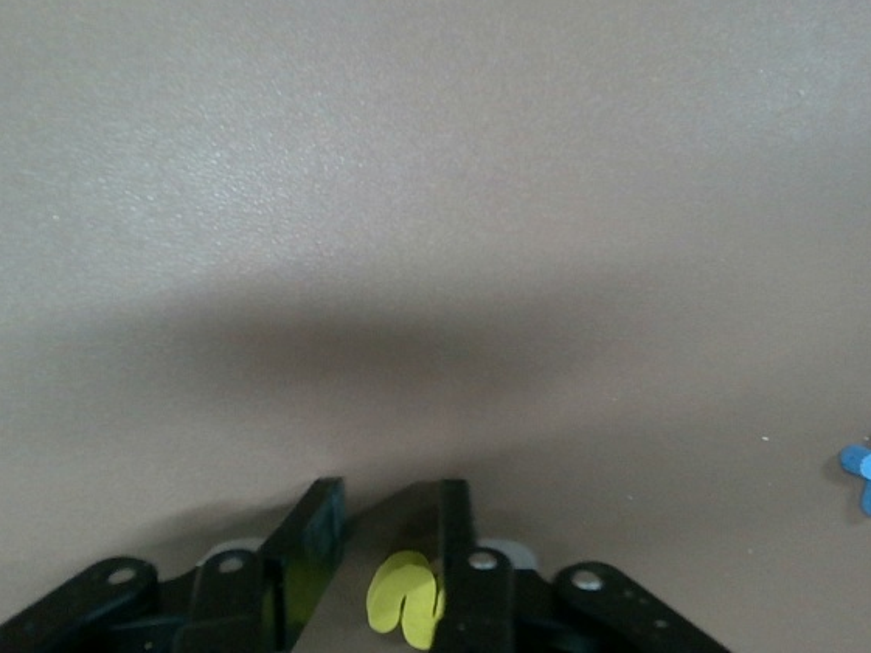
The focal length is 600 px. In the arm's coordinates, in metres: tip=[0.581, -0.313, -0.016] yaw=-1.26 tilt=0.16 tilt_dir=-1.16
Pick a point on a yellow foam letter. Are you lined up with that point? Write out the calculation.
Yellow foam letter: at (404, 599)
Where the gripper would land: (386, 514)
Gap right in the picture ≈ 0.004 m
Gap up in the picture ≈ -0.018 m
Picture right, in the arm's axes = (cos(yaw), sin(yaw)) = (cos(-1.26), sin(-1.26)) = (0.306, -0.952)
Picture up, in the arm's axes = (-sin(yaw), cos(yaw)) = (0.952, 0.306)
Move = gap right × picture right + gap up × picture up = 0.004 × (0.306, -0.952) + (-0.018) × (0.952, 0.306) = (-0.016, -0.009) m
Goal = tip + move = (0.581, -0.313) + (-0.016, -0.009) = (0.565, -0.322) m
Length of the move = √((-0.016)² + (-0.009)²) = 0.018 m
Lined up (within 0.02 m)? 0.018 < 0.02, so yes
